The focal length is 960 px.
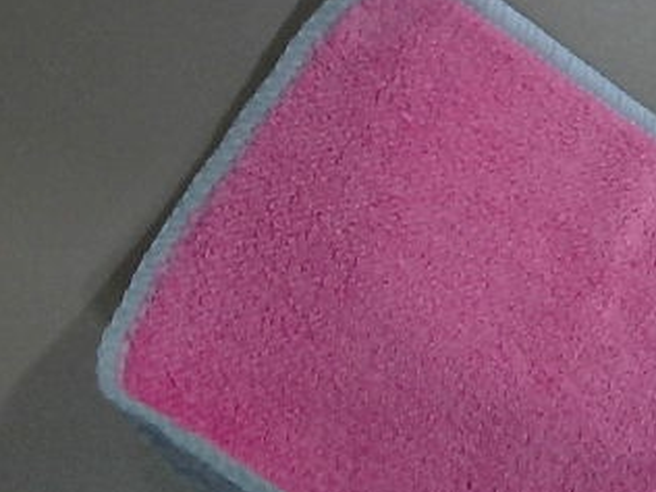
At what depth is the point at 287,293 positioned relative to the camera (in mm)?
224

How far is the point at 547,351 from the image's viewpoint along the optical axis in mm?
243

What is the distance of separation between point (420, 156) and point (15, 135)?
87mm

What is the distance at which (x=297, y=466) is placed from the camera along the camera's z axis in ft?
0.755

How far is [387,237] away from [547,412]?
0.208 feet

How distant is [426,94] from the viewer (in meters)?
0.225

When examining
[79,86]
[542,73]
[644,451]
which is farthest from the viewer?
[644,451]

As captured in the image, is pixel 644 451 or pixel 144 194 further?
pixel 644 451

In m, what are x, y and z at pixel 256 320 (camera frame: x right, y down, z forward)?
(-0.016, 0.017, 0.223)

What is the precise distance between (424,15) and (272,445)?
105mm

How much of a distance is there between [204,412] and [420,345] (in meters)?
0.052

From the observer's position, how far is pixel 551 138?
23.4cm

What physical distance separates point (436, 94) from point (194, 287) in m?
0.071

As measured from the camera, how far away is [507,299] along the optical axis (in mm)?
238

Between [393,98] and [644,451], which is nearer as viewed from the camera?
[393,98]

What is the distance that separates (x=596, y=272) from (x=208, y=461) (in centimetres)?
10.4

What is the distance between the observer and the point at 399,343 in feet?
0.762

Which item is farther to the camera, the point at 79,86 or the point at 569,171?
the point at 569,171

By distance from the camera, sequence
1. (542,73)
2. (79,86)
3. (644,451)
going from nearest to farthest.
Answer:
(79,86)
(542,73)
(644,451)

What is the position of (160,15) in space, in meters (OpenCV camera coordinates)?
(-0.036, -0.050, 0.210)

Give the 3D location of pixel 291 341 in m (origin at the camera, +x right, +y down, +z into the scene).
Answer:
(-0.008, 0.022, 0.226)

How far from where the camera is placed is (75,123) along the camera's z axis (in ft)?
0.690

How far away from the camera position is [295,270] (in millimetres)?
224
